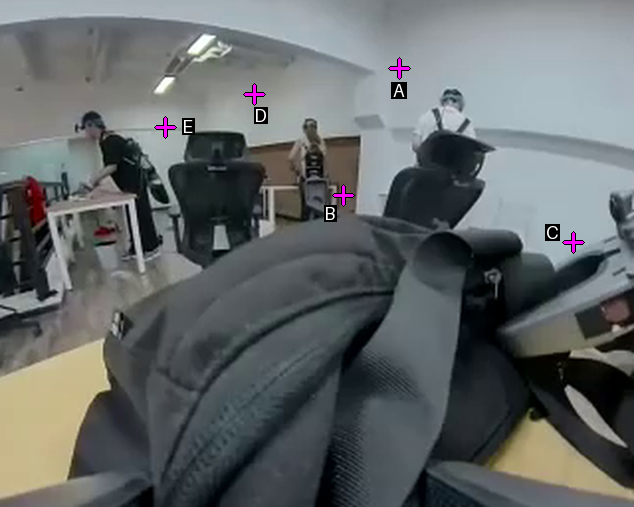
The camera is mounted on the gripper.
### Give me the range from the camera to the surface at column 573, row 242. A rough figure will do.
2.4 m

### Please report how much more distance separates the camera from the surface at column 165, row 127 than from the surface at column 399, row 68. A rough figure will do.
2.7 m

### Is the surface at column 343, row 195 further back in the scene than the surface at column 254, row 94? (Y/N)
N

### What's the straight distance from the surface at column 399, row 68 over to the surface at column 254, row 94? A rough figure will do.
3.4 m

